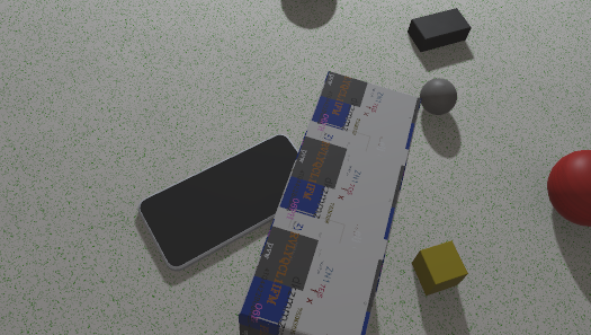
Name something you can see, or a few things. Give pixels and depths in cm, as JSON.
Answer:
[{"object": "cube", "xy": [439, 267], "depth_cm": 47.9}, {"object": "phone", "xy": [218, 203], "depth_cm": 52.3}, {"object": "box", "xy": [438, 29], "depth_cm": 63.3}]

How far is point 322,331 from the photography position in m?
0.278

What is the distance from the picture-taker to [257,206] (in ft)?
1.717

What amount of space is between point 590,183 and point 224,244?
338mm

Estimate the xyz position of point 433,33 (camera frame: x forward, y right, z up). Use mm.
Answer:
(630, 161, 156)

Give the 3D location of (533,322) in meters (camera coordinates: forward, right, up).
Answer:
(0.493, 0.213, -0.138)

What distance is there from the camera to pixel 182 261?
0.494m

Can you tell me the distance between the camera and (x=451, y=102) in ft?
1.880

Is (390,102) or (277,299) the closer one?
(277,299)

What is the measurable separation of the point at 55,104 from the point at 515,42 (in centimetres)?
53.0

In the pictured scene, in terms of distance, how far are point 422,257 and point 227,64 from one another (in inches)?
11.75

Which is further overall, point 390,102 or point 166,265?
point 166,265

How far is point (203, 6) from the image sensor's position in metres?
0.657

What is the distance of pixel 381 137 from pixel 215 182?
9.33 inches

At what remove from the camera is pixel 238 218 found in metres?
0.517

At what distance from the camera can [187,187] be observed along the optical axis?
1.735 feet

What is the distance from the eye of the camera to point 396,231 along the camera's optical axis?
529 mm
